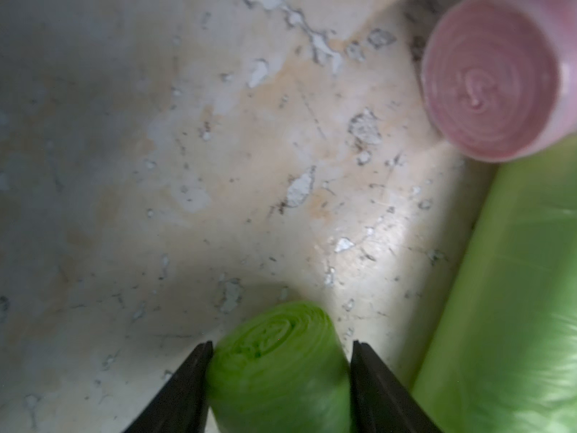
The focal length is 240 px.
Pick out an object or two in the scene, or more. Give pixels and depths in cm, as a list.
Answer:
- table (139, 187): 10.0 cm
- small green roll (277, 378): 7.3 cm

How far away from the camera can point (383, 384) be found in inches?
2.80

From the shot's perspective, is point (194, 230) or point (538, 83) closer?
point (538, 83)

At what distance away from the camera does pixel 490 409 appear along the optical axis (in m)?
0.081

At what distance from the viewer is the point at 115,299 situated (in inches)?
4.14

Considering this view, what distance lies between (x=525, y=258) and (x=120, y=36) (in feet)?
0.538

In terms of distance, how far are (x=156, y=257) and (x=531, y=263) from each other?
139 mm

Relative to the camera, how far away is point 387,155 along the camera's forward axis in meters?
0.105

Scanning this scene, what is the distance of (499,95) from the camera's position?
0.244ft

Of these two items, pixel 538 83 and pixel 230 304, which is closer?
pixel 538 83

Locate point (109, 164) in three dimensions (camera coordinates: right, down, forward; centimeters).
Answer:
(-7.3, -2.0, 9.8)

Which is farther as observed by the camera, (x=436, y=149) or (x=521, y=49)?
(x=436, y=149)

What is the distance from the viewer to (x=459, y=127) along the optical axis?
0.089 m

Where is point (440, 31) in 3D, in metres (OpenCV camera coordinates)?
(0.051, -0.058, 0.082)

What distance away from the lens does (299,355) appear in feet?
0.251

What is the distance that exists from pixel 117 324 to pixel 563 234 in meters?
0.170

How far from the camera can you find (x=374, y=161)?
0.105 meters

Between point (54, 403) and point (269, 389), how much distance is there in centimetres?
11.3
